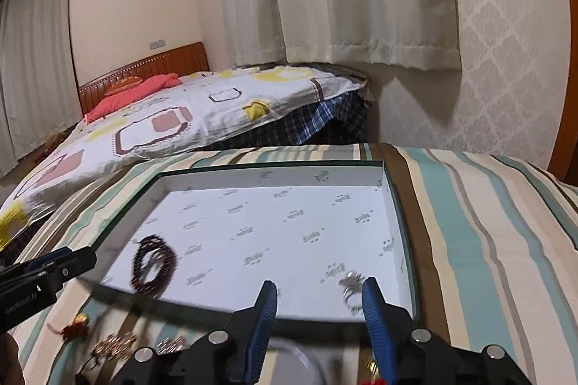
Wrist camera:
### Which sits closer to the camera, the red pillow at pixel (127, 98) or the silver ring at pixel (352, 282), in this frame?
The silver ring

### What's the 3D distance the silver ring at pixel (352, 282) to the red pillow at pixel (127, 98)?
About 227.7 centimeters

